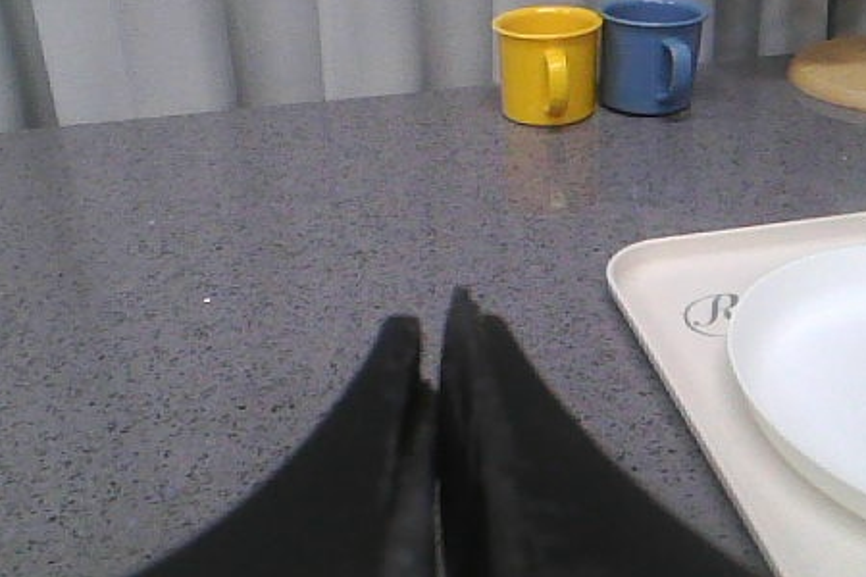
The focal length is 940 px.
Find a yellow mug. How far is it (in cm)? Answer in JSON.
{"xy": [547, 41], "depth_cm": 62.6}
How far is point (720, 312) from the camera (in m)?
0.433
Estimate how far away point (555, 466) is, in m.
0.081
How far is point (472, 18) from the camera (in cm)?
74.3
